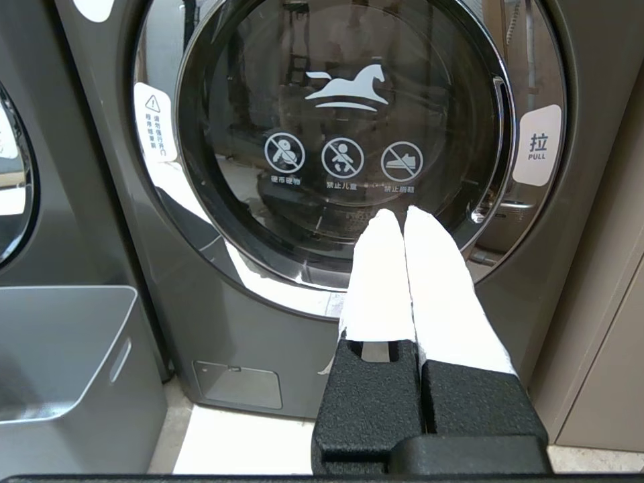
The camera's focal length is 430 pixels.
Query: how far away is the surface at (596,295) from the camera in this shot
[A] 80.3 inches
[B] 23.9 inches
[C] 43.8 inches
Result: [B] 23.9 inches
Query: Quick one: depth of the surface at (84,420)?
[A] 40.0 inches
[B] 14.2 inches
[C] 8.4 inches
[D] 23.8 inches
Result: [D] 23.8 inches
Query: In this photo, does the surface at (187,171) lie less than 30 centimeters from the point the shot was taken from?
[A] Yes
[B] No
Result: [B] No
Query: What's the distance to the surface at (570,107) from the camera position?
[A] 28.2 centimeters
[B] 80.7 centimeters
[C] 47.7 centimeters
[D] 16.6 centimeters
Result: [C] 47.7 centimeters
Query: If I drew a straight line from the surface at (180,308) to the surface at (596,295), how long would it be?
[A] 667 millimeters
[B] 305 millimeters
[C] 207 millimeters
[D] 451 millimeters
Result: [A] 667 millimeters
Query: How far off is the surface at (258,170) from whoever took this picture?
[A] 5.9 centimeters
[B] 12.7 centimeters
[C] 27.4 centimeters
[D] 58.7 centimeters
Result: [D] 58.7 centimeters
